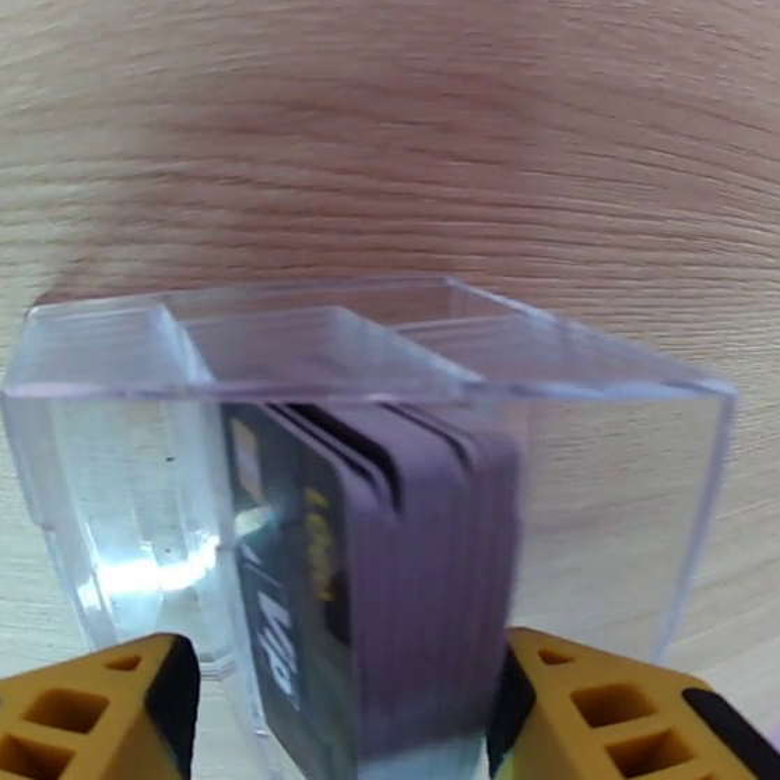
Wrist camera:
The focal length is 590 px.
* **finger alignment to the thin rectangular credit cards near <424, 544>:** Right by 0.8 centimeters; up by 3.6 centimeters.
